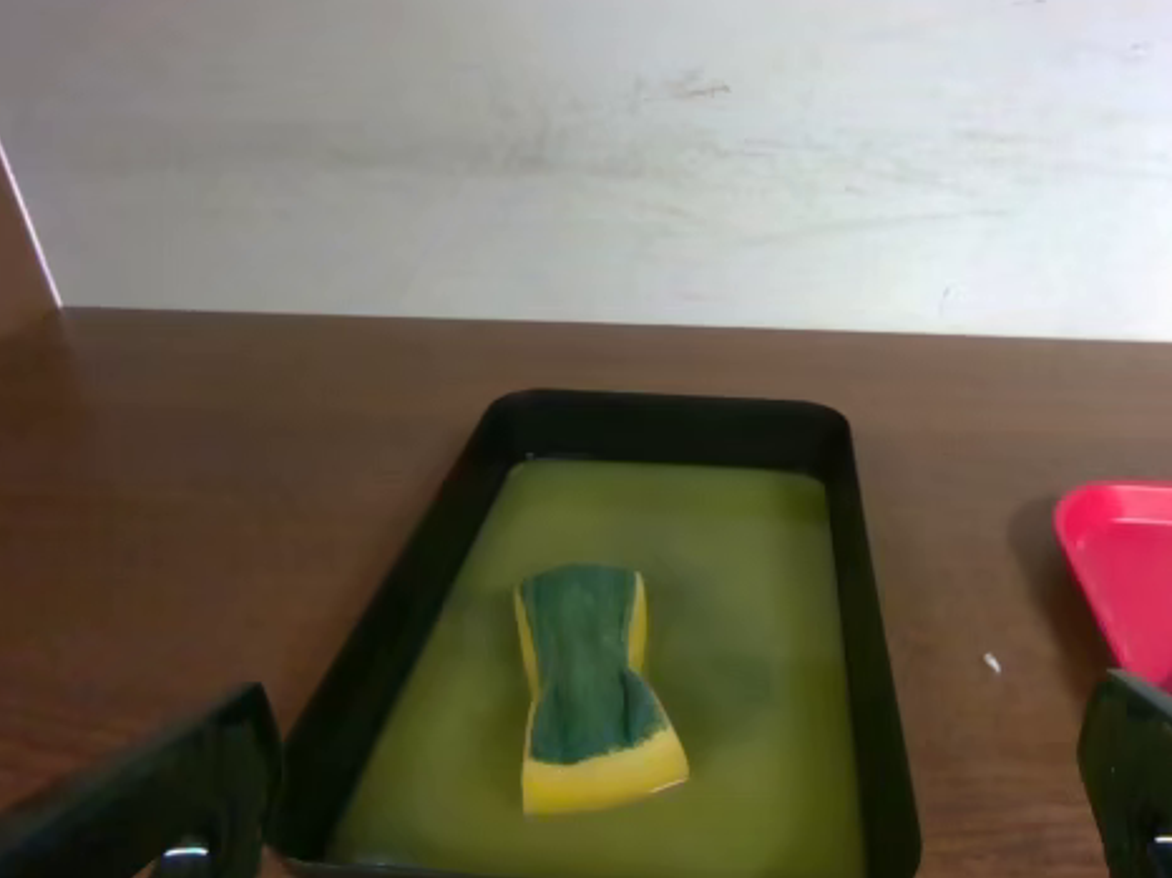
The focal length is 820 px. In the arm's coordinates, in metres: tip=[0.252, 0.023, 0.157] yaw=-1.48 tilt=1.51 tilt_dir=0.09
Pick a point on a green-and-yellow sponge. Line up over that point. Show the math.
Green-and-yellow sponge: at (597, 690)
Spot straight below the gripper: below the image
Offset right in the image ≈ -0.028 m
Offset up in the image ≈ 0.135 m
Image right, in the arm's axes = (cos(yaw), sin(yaw)) = (cos(-1.48), sin(-1.48)) = (0.091, -0.996)
Image up, in the arm's axes = (-sin(yaw), cos(yaw)) = (0.996, 0.091)
Move = offset right * image right + offset up * image up = -0.028 * (0.091, -0.996) + 0.135 * (0.996, 0.091) = (0.132, 0.040) m
Goal = tip + move = (0.252, 0.023) + (0.132, 0.040) = (0.384, 0.063) m
Length of the move = sqrt(0.132^2 + 0.040^2) = 0.138 m
Lined up before the move (within 0.02 m)? 0.138 >= 0.02, so no
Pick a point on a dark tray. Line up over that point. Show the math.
Dark tray: at (866, 657)
Spot straight below the gripper: below the image
Offset right in the image ≈ 0.070 m
Offset up in the image ≈ 0.156 m
Image right, in the arm's axes = (cos(yaw), sin(yaw)) = (cos(-1.48), sin(-1.48)) = (0.091, -0.996)
Image up, in the arm's axes = (-sin(yaw), cos(yaw)) = (0.996, 0.091)
Move = offset right * image right + offset up * image up = 0.070 * (0.091, -0.996) + 0.156 * (0.996, 0.091) = (0.162, -0.056) m
Goal = tip + move = (0.252, 0.023) + (0.162, -0.056) = (0.414, -0.033) m
Length of the move = sqrt(0.162^2 + (-0.056)^2) = 0.171 m
Lined up before the move (within 0.02 m)? 0.171 >= 0.02, so no
